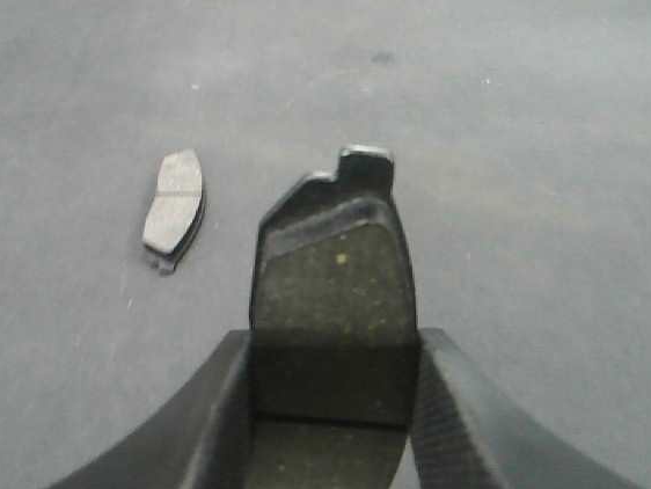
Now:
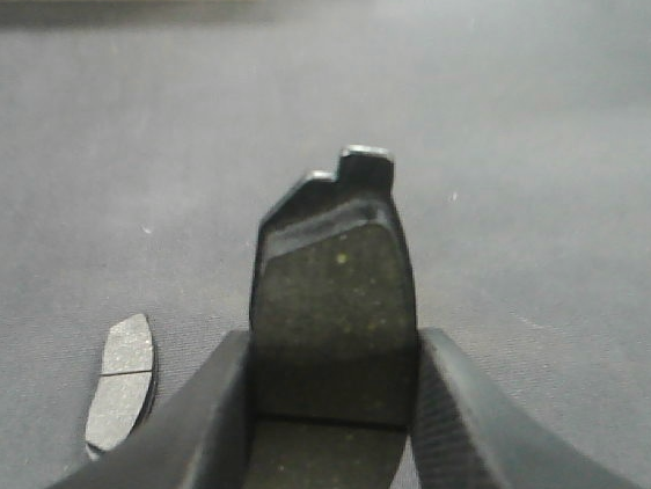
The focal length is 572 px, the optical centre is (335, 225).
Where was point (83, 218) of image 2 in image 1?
[135, 72]
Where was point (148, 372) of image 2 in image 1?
[198, 195]
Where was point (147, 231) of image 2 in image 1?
[195, 87]
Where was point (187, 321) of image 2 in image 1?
[231, 163]
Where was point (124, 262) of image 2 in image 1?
[174, 111]
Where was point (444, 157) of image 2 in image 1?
[480, 47]
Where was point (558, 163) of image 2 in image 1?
[592, 61]
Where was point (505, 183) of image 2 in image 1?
[538, 74]
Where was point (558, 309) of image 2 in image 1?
[576, 182]
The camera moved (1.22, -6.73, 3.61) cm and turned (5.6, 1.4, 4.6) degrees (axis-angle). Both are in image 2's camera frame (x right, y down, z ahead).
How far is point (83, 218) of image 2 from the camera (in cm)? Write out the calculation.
In image 1: (135, 72)
Lens distortion: small
Corrected for the turn = (135, 72) rotated by (-5.6, -1.4, -4.6) degrees = (114, 146)
Shift in y = 146 - 218 = -72 px
Pixels from centre = 146 - 225 = -79 px
Depth = (focal length * move down - pixels from centre * move ahead) / shift = (572 * (-6.73) - (-79) * 3.61) / (-72) = (-3849.56 - (-285.19)) / (-72) = -3564.37 / (-72) = 49.5 cm
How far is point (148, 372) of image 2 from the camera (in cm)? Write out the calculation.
In image 1: (198, 195)
Lens distortion: small
Corrected for the turn = (198, 195) rotated by (-5.6, -1.4, -4.6) degrees = (183, 263)
Shift in y = 263 - 372 = -109 px
Pixels from centre = 263 - 225 = 38 px
Depth = (focal length * move down - pixels from centre * move ahead) / shift = (572 * (-6.73) - 38 * 3.61) / (-109) = (-3849.56 - 137.18) / (-109) = -3986.74 / (-109) = 36.6 cm
